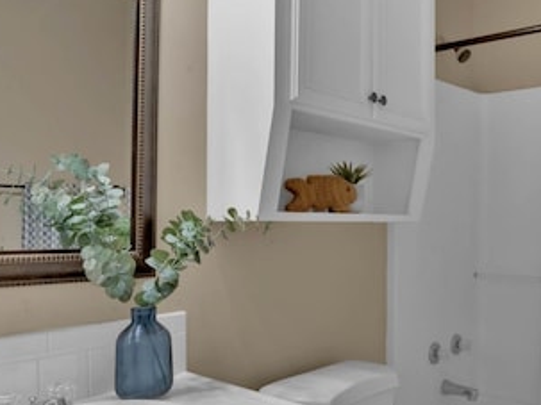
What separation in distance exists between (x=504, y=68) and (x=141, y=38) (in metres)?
1.90

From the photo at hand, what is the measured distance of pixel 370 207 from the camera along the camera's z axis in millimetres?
2187

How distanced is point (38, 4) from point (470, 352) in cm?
218

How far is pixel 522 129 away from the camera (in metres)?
2.69

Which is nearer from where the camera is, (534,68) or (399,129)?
(399,129)

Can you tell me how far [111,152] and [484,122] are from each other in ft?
6.12

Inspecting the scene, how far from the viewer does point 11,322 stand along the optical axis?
55.0 inches

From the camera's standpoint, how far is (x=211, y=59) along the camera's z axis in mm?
1729

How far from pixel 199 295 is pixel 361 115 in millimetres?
679

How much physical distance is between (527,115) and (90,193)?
6.59 ft

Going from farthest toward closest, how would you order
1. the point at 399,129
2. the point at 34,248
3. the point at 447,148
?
the point at 447,148 → the point at 399,129 → the point at 34,248

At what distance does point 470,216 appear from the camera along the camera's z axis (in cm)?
275

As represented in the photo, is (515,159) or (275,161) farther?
(515,159)

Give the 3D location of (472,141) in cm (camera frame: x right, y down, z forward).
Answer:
(91, -27, 274)

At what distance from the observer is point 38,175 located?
1.45 metres

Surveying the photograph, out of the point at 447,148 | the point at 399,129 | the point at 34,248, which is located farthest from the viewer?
the point at 447,148

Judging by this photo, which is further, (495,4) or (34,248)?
(495,4)

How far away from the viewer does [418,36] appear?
1998 mm

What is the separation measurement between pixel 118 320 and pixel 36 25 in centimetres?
69

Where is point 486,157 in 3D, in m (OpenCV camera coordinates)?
(1.00, -0.21, 2.80)

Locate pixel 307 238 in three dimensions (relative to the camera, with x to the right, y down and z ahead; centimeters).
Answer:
(13, 12, 206)

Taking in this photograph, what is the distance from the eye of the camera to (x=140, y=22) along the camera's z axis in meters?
1.62

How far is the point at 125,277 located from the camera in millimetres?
1391
